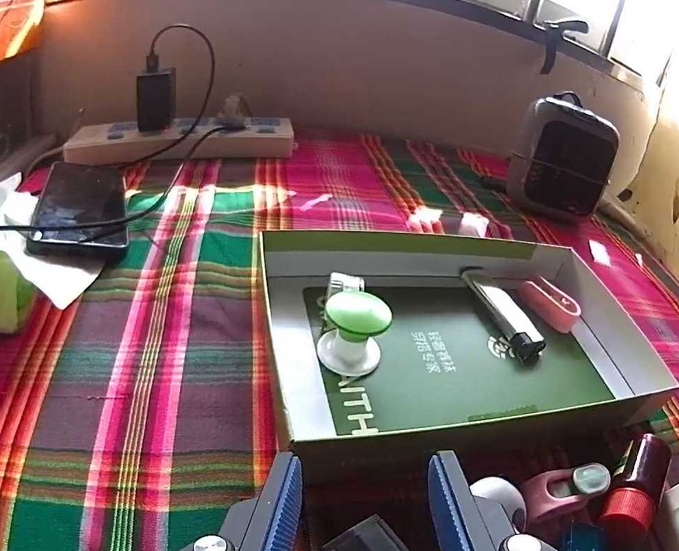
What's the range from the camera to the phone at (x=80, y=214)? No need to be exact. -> 280 millimetres
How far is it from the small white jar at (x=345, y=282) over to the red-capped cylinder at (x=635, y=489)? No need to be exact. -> 189 millimetres
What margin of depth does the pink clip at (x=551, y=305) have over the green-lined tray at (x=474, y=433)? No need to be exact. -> 113 millimetres
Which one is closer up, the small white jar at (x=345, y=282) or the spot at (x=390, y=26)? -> The small white jar at (x=345, y=282)
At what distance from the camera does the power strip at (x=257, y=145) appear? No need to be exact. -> 442 millimetres
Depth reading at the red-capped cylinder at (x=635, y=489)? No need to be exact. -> 151 millimetres
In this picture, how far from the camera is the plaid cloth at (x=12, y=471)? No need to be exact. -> 142 millimetres
